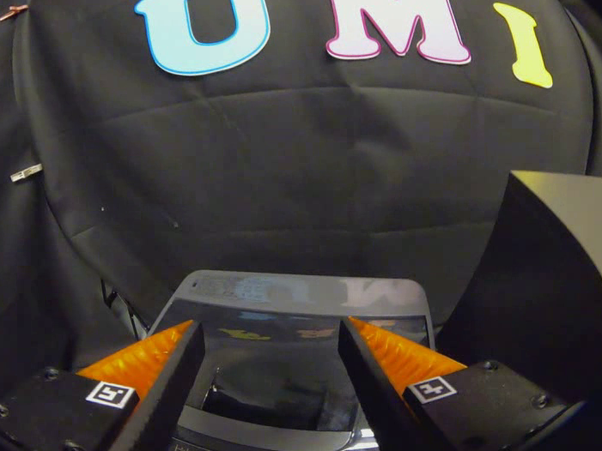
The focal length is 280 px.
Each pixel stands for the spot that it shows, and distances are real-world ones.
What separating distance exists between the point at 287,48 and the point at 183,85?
242 millimetres

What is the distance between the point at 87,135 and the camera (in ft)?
1.790

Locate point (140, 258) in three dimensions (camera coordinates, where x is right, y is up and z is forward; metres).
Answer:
(-0.496, -0.123, 0.770)

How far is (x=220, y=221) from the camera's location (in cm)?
68.6

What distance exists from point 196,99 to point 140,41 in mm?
237

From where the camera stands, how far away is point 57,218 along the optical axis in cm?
64.5

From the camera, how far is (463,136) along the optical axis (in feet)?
1.840

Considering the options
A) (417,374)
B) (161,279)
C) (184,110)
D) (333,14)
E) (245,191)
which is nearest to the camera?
(417,374)

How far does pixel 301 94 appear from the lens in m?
0.523

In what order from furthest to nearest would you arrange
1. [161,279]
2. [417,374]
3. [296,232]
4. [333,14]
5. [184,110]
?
[161,279] → [296,232] → [184,110] → [333,14] → [417,374]

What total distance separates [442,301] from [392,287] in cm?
67.2

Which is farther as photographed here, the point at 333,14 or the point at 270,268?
the point at 270,268

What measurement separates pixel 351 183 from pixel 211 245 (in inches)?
16.07

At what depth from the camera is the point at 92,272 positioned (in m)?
0.785

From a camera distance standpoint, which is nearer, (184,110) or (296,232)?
(184,110)

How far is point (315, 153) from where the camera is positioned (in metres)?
0.594

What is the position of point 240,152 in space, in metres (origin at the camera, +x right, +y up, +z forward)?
(-0.132, 0.186, 0.591)

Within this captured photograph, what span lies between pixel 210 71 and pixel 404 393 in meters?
0.643

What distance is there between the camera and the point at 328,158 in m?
0.598

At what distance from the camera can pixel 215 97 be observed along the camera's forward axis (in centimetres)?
52.2

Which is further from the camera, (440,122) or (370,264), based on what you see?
(370,264)

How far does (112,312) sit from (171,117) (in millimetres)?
881

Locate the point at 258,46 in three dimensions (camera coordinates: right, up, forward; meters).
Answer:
(-0.077, 0.421, 0.462)
